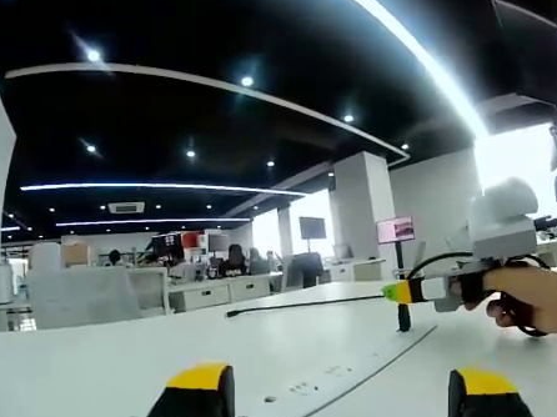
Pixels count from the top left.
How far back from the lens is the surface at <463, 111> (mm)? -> 2683 millimetres.
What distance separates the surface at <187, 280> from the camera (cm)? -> 290.1 centimetres.
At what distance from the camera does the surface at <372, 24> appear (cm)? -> 193.7 centimetres.
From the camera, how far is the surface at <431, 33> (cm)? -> 187.7 centimetres.
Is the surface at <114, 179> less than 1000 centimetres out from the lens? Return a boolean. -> True
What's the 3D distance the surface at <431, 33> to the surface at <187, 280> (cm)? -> 374.7 centimetres.
